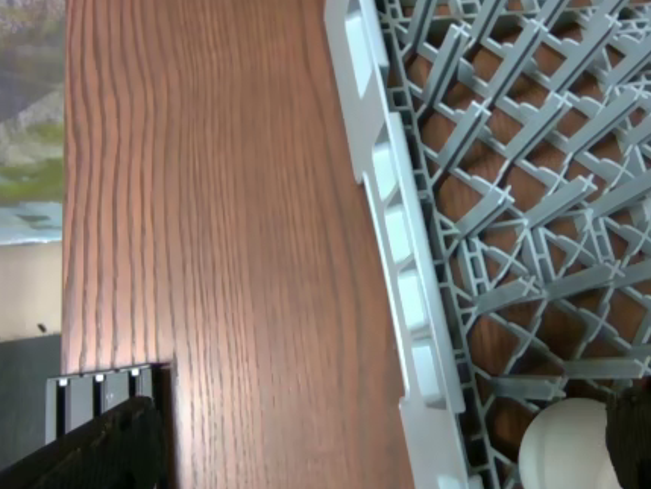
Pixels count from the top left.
Figure out whether point (222, 337) or the cup is nearer the camera. It may not be in the frame, in which case answer 'absent'.
the cup

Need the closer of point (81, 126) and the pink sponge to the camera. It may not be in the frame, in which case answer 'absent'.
absent

Depth of point (100, 167) from the viewer?
363 mm

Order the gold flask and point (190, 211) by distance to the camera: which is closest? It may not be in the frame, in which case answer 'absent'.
absent

